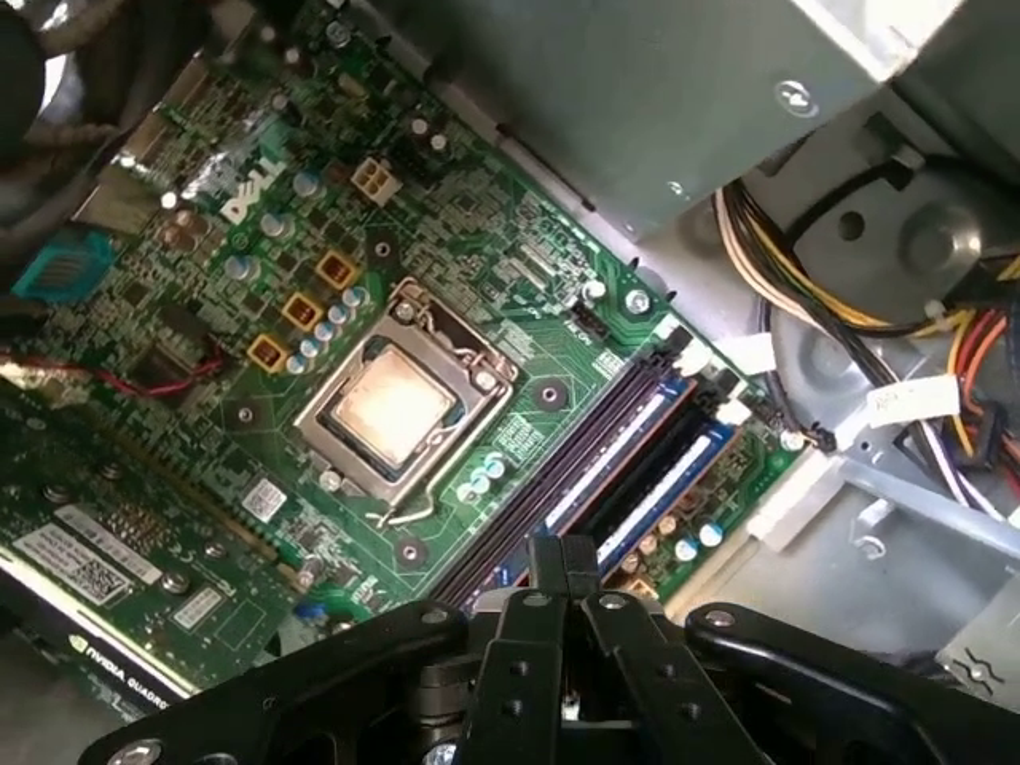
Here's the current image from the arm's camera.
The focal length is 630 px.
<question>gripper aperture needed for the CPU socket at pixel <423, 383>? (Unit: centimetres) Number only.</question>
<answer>6.6</answer>
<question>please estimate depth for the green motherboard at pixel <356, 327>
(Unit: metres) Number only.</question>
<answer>0.213</answer>
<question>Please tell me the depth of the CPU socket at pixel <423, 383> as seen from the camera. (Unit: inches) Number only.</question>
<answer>8.4</answer>
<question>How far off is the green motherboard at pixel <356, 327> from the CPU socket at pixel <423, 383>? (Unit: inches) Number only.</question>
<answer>1.2</answer>
